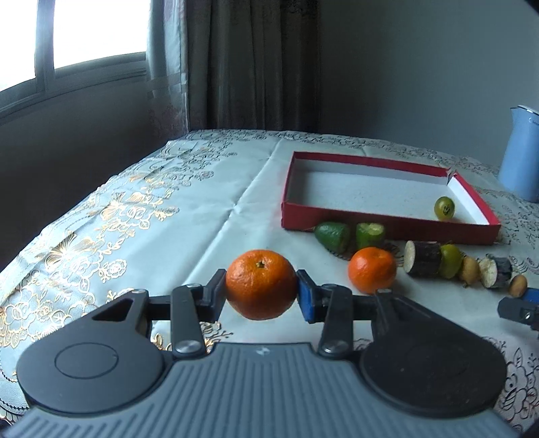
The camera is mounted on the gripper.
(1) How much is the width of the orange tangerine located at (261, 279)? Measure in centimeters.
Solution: approx. 3.8 cm
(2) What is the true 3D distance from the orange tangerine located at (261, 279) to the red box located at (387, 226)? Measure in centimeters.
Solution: approx. 19.4 cm
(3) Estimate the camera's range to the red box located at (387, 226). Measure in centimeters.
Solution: approx. 25.7 cm
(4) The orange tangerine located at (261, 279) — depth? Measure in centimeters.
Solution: approx. 12.3 cm
